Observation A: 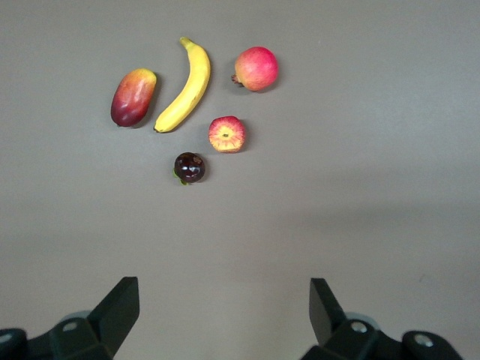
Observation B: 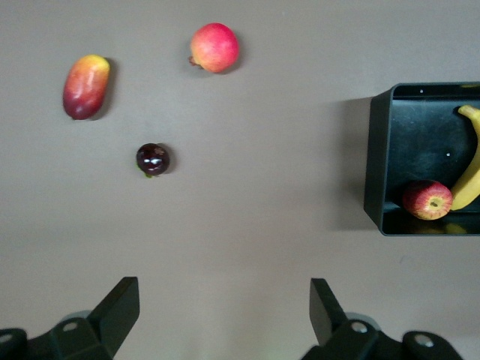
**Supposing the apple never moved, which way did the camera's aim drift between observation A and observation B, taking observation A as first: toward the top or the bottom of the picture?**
the top

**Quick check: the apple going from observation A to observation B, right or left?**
right

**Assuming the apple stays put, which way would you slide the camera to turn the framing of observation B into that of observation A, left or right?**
right

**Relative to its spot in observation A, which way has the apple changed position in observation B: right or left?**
right

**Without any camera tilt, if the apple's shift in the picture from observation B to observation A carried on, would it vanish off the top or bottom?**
top

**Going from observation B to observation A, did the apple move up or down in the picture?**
up

